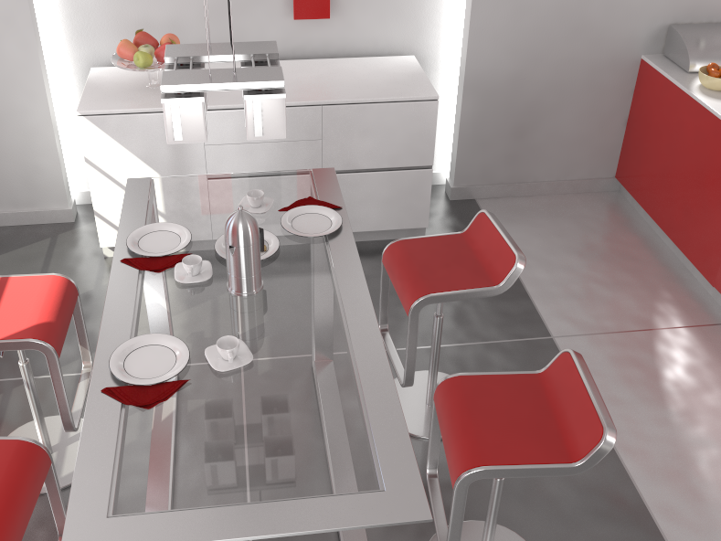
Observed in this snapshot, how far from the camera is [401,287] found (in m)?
3.05

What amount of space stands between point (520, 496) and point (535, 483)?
92mm

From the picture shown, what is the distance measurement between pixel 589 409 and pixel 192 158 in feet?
8.27

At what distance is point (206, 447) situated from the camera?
6.39 ft

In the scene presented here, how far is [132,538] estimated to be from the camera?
5.66 feet

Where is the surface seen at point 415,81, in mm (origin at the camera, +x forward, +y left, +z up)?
(4282, -289, 998)

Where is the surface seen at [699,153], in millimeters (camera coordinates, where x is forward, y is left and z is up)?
(4196, -1732, 596)

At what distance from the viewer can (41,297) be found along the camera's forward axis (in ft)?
9.38

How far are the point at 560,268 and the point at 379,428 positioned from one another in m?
2.66

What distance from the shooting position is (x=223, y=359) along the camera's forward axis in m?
2.21

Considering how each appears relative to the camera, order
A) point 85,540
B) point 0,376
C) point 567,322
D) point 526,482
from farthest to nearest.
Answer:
1. point 567,322
2. point 0,376
3. point 526,482
4. point 85,540

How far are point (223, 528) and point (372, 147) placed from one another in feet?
9.11

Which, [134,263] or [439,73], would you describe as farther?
[439,73]

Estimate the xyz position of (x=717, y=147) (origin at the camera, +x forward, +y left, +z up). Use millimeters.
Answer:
(4035, -1754, 605)

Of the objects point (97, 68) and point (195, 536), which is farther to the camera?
point (97, 68)

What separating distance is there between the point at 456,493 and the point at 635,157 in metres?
3.17

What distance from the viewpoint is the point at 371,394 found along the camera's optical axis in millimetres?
2118

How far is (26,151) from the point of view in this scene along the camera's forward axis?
444 centimetres

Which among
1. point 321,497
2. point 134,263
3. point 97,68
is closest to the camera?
point 321,497

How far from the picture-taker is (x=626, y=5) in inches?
178

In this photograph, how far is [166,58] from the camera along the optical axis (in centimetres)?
209

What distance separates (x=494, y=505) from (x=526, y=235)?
7.70 feet
